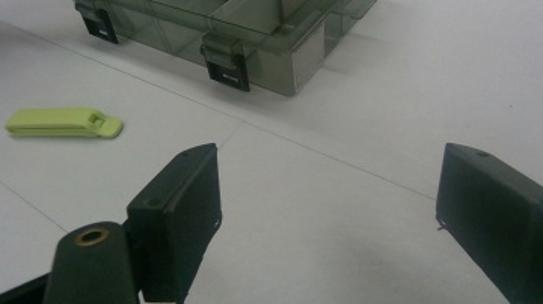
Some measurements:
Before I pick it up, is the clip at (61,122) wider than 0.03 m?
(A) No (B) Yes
(A)

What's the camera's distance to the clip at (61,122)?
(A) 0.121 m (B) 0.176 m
(B)

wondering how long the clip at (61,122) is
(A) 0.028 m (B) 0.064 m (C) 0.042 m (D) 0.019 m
(B)

